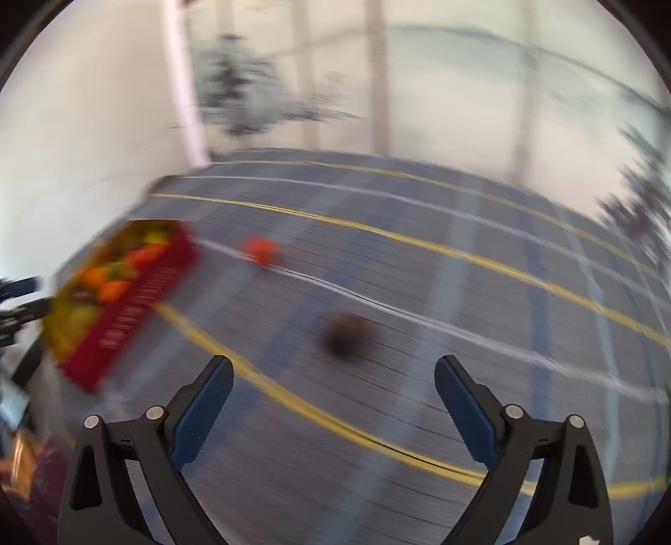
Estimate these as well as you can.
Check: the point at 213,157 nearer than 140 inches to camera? yes
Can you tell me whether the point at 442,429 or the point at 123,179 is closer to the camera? the point at 442,429
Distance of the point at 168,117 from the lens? ~50.2 inches
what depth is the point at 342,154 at ~23.2 inches
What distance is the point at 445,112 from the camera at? ~25.4 inches
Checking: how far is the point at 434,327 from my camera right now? ~8.1 inches
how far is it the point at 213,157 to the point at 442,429 ~79.0 inches
